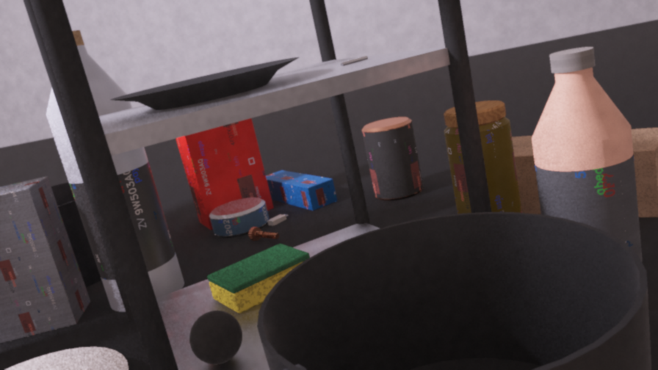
Can you tell how far the bolt at (258, 234) is from the camera?
A) 1410 millimetres
B) 801 millimetres
Answer: B
Need depth of the box at (223, 167) from the camera.
A) 446 millimetres
B) 903 millimetres
C) 1827 millimetres
D) 220 millimetres
Answer: B
Order the plug at (277, 219) and point (103, 368) by distance to the camera: which is closest?
A) point (103, 368)
B) the plug at (277, 219)
Answer: A
Which one is deeper in the image, the can at (239, 217) or point (131, 280)?
A) point (131, 280)
B) the can at (239, 217)
Answer: B
Find the real distance, not the image one, between the can at (239, 217) and the plug at (277, 219).
A) 59 millimetres
B) 28 millimetres
C) 13 millimetres
D) 125 millimetres
Answer: A
Please report the distance between the lens and point (235, 190).
A) 439 millimetres
B) 634 millimetres
C) 1324 millimetres
D) 916 millimetres
Answer: D
Is point (573, 225) more remote from the camera than point (401, 274)?
A) No
B) Yes
Answer: A
Please tell me the depth of point (266, 258) as seen from the camera.
A) 328 millimetres
B) 175 millimetres
C) 1153 millimetres
D) 615 millimetres
Answer: D
